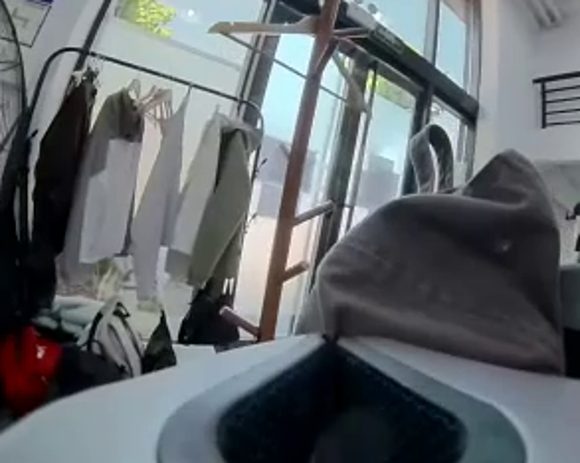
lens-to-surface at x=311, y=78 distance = 0.50 meters
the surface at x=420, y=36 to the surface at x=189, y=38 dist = 2.23 meters
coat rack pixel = x=315, y=64
